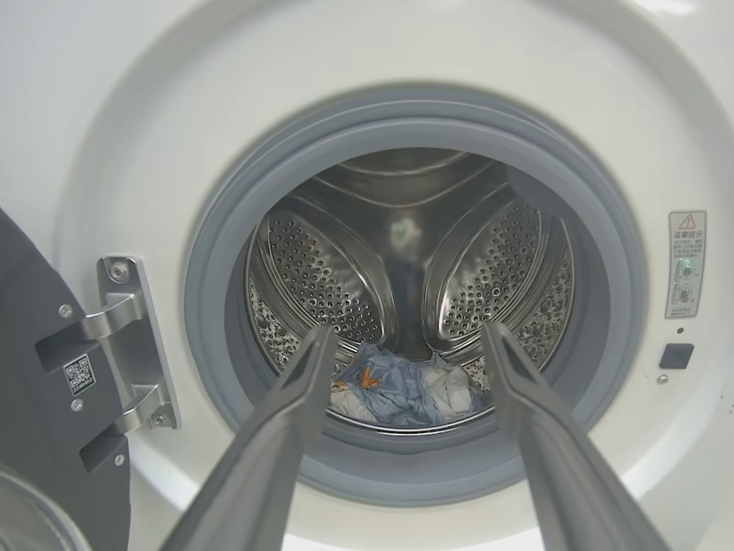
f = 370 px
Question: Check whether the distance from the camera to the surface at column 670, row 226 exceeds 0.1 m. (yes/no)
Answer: yes

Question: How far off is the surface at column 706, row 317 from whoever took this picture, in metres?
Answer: about 0.238 m

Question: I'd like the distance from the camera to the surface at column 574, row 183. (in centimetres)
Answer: about 21.7 cm

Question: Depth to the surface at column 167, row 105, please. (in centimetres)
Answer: about 21.7 cm

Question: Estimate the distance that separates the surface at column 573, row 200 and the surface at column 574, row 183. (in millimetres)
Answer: about 11 mm

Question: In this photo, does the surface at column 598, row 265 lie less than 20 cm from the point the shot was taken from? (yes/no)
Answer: no

